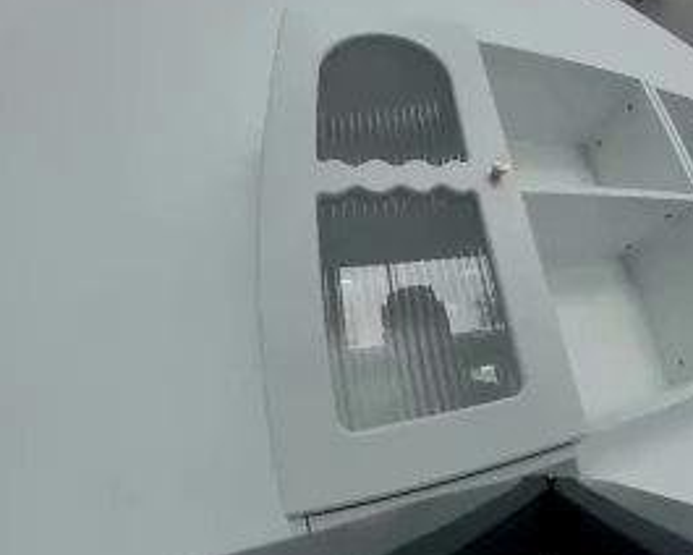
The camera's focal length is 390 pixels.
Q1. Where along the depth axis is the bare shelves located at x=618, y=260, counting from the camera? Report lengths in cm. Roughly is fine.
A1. 68 cm.

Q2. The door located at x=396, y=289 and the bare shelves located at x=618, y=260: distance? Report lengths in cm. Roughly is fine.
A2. 57 cm.

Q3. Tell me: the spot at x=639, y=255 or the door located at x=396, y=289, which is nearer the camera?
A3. The door located at x=396, y=289.

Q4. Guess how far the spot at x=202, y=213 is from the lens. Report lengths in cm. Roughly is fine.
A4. 69 cm.

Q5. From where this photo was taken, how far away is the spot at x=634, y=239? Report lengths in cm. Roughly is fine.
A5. 61 cm.

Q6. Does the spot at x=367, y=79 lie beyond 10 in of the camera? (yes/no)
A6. Yes.

